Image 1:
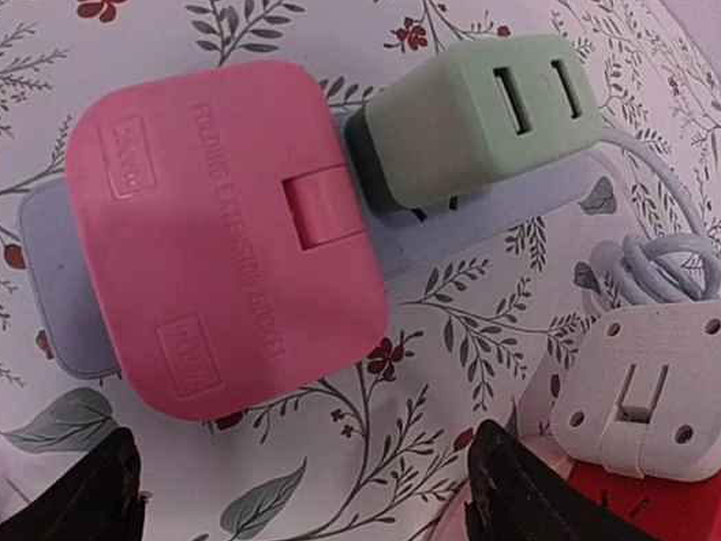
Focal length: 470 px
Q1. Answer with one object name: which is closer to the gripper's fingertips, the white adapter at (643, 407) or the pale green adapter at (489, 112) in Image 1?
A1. the pale green adapter

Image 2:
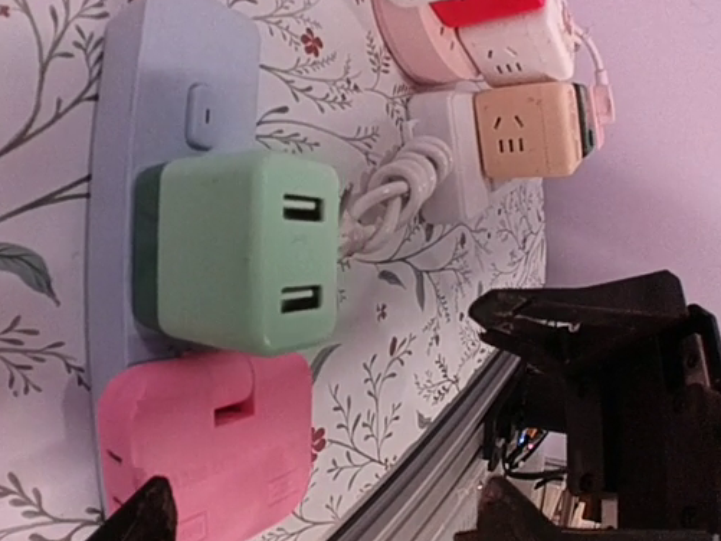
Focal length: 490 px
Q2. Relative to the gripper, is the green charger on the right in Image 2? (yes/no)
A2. no

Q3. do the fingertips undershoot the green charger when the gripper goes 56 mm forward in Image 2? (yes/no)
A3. no

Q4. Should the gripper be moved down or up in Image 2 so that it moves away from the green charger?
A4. down

